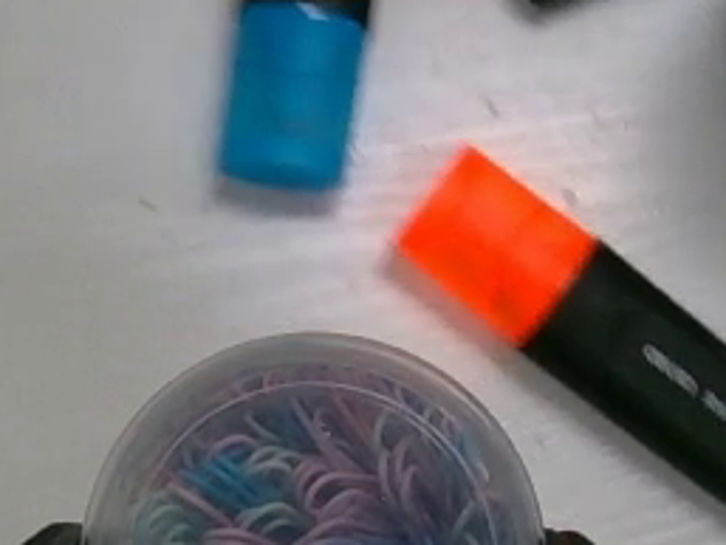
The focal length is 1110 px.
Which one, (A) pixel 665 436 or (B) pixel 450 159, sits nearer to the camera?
(A) pixel 665 436

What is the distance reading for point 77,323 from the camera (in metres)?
0.220

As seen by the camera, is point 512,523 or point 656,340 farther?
point 656,340

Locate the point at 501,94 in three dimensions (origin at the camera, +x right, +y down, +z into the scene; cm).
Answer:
(2.9, -3.6, 23.8)

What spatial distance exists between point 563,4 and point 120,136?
9.7 cm

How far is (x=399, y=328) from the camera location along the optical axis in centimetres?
22.5

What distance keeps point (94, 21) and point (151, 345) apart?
0.223 ft

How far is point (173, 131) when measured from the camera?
23.0cm

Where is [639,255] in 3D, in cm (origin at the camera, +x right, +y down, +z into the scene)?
(5.8, -0.3, 23.3)

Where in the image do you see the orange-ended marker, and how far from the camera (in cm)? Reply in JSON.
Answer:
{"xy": [637, 348], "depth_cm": 21.2}

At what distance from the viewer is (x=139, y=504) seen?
5.68 inches

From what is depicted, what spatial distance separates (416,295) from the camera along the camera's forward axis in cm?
22.7

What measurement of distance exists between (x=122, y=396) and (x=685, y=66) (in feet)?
0.449

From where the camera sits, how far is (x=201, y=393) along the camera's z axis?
0.151 meters

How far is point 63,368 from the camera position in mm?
218

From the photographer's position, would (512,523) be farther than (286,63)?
No

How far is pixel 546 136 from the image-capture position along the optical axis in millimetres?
237

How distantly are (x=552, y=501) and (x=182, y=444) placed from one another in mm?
98
